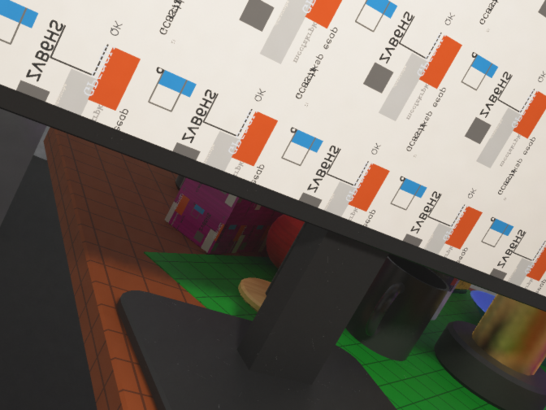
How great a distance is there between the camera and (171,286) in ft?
2.103

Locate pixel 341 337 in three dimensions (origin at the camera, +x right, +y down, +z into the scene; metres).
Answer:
(0.062, 0.120, 0.726)

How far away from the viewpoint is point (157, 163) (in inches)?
17.50

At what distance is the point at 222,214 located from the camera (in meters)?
0.746

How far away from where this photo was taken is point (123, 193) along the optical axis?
31.34 inches

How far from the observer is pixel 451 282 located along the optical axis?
2.988 feet

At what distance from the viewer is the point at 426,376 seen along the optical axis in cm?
74.4

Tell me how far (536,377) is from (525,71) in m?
0.391

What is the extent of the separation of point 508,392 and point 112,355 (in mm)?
417

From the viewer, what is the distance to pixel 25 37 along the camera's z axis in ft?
1.278

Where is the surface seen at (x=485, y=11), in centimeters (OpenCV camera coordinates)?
(12.9, -11.7, 48.3)

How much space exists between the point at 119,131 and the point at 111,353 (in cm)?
15.2

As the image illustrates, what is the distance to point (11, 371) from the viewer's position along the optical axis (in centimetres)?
200.8

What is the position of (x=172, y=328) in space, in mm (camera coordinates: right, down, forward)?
(-68, 84, 547)

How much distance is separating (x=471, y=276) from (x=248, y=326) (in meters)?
0.172

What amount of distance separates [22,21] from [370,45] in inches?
7.59

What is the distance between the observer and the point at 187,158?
450mm

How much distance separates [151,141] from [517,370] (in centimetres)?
49.3
